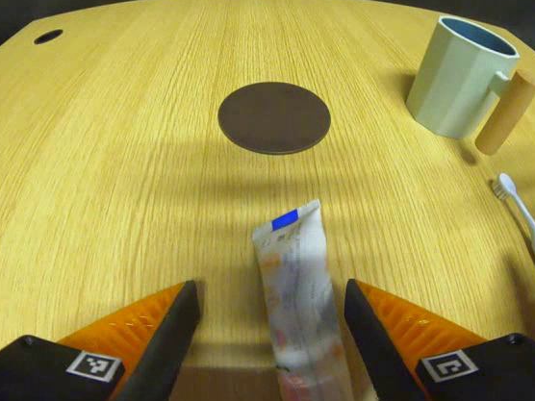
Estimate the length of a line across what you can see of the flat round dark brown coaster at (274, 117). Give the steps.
Real span: about 9.6 cm
Edge pixels: (217, 118), (331, 118)
Apparent span = 331 - 217 = 114 px
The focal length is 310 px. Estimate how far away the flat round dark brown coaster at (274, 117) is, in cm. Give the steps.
Distance from the camera = focal length * real span / apparent span = 310 * 9.6 / 114 = 26.1 cm
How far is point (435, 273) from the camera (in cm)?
16.6
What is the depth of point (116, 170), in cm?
21.0
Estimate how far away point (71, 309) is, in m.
0.138
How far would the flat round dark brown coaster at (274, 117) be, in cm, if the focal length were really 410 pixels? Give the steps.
Distance from the camera = focal length * real span / apparent span = 410 * 9.6 / 114 = 34.5 cm
